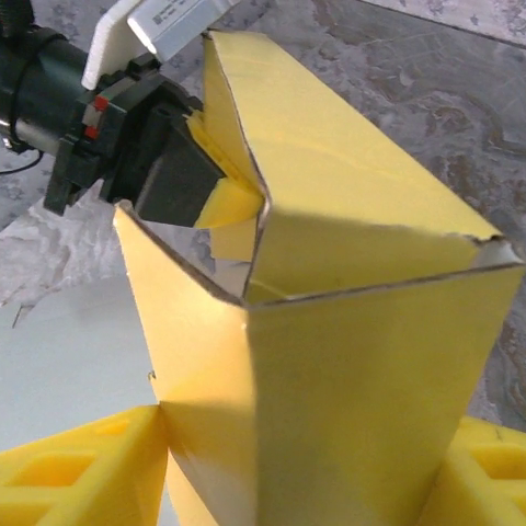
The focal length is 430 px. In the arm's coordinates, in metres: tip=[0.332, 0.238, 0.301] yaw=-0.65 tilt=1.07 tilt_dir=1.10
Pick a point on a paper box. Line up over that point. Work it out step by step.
Paper box: at (363, 363)
Going straight down, the gripper lands at: (281, 425)
Gap right in the image: about 0.024 m
Gap up in the image: about -0.004 m
Image right, in the arm's axes = (cos(yaw), sin(yaw)) = (cos(-0.65), sin(-0.65)) = (0.796, -0.605)
Image up, in the arm's axes = (-sin(yaw), cos(yaw)) = (0.605, 0.796)
Move = gap right * image right + gap up * image up = 0.024 * (0.796, -0.605) + (-0.004) * (0.605, 0.796) = (0.017, -0.018) m
Goal = tip + move = (0.332, 0.238) + (0.017, -0.018) = (0.349, 0.220) m
Length of the move = sqrt(0.017^2 + (-0.018)^2) = 0.025 m
Lined up already (within 0.02 m)? 0.025 >= 0.02, so no
